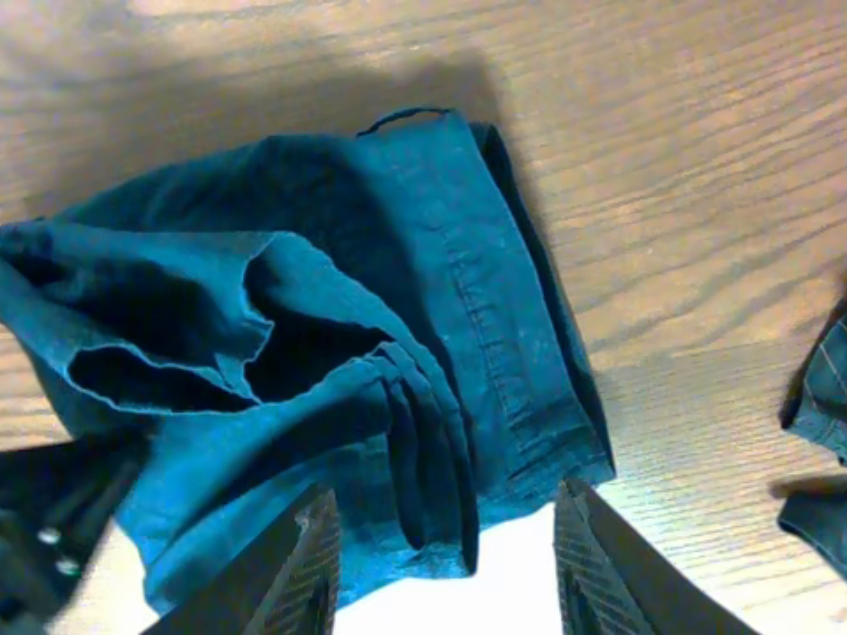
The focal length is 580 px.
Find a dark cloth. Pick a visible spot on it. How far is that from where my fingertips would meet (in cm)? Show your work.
Where the fingertips would meet: at (441, 524), depth ≈ 9.5 cm
Dark cloth: at (300, 314), depth ≈ 28.2 cm
Ahead = object depth - fingertip depth = 28.2 - 9.5 = 18.7 cm
Right of the fingertips ≈ -6.9 cm
Down from the fingertips ≈ -3.5 cm
Distance = sqrt(ahead^2 + right^2 + down^2) = sqrt(18.7^2 + (-6.9)^2 + (-3.5)^2) = 20.2 cm
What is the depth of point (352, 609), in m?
0.362
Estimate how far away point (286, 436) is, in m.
0.310
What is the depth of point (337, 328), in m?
0.285
